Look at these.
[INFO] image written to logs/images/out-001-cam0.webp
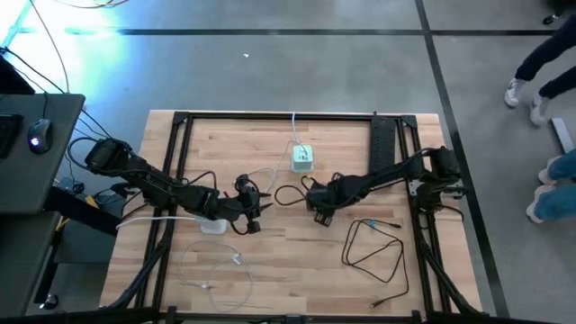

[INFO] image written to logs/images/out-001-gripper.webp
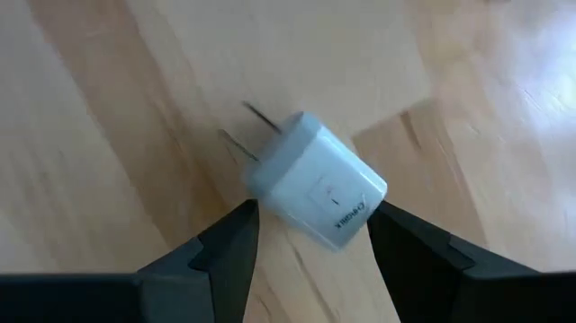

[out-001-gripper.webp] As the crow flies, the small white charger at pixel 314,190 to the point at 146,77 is 7.7 centimetres.
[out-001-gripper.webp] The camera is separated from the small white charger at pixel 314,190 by 9.0 centimetres.
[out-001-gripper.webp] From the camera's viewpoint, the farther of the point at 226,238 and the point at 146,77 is the point at 146,77.
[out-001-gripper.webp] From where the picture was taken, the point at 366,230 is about 13.3 centimetres away.
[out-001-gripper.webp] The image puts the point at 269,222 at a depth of 12.5 centimetres.
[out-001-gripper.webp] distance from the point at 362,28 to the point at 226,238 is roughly 10.3 centimetres
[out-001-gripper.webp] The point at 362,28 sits 12.3 centimetres from the camera.
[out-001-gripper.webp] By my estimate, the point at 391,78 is 12.8 centimetres from the camera.
